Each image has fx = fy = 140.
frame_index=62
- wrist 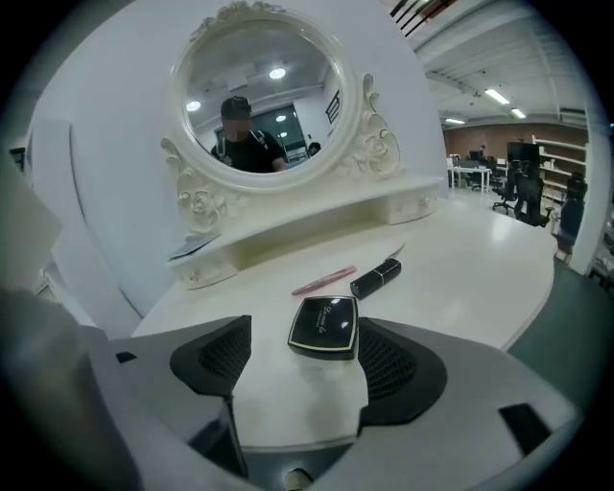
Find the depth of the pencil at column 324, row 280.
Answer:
about 21.1 centimetres
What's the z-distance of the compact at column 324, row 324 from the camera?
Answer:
about 13.2 centimetres
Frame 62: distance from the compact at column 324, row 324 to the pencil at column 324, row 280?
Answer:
about 8.4 centimetres
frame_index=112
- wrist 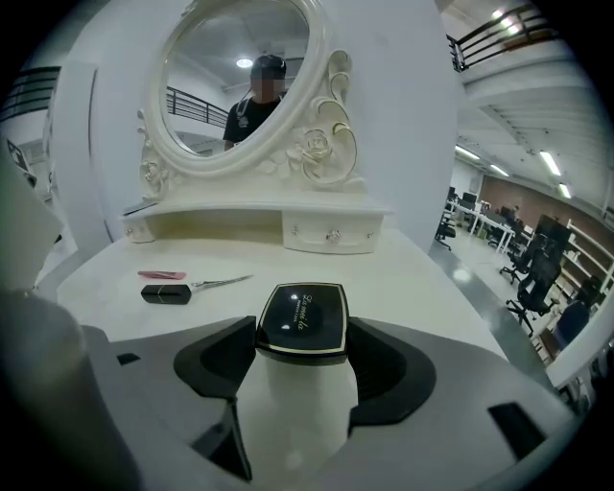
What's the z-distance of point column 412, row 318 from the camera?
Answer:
about 13.4 centimetres
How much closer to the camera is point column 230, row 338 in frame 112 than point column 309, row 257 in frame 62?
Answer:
22.7 centimetres
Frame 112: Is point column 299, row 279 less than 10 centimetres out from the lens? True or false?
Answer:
false
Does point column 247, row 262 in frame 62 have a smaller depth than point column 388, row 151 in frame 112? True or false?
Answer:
false
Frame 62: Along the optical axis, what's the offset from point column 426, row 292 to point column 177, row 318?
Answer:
about 8.1 centimetres
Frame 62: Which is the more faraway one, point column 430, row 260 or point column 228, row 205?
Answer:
point column 228, row 205
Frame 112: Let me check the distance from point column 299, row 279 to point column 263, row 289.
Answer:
about 5.1 centimetres
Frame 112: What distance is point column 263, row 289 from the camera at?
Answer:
about 18.1 centimetres
